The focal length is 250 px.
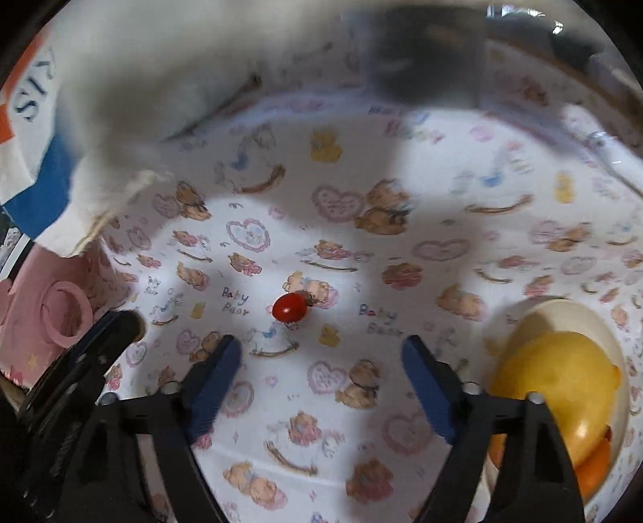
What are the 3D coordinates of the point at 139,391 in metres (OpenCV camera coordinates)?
(-0.175, 0.116, 0.168)

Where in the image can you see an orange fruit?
(599, 463)

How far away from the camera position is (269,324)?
7.94 inches

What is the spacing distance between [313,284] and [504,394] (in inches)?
6.48

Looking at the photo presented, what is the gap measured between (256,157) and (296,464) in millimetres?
192

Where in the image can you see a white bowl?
[619,354]

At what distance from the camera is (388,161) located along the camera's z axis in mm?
104

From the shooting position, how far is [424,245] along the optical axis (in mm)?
141

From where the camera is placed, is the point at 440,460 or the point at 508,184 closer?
the point at 508,184

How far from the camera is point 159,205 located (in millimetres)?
159

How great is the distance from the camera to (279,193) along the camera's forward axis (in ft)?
0.440

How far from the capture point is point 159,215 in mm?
169

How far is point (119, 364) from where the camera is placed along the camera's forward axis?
0.617ft

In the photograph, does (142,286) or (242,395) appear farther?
(142,286)

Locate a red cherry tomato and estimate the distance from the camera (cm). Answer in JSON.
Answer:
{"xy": [290, 308], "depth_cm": 19.0}

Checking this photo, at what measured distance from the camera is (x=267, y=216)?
0.497 feet

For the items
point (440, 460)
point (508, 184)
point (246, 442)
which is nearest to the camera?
point (508, 184)

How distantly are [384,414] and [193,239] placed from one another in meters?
0.203

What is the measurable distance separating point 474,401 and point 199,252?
22.5 centimetres

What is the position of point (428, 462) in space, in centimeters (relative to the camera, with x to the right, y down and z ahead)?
(7.0, 12.5, 11.5)

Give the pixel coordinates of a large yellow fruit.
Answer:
(559,382)
